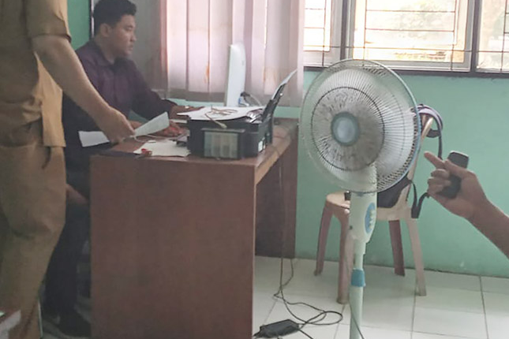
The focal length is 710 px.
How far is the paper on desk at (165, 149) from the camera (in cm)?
264.3
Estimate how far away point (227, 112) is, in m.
2.661
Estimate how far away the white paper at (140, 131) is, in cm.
276.4
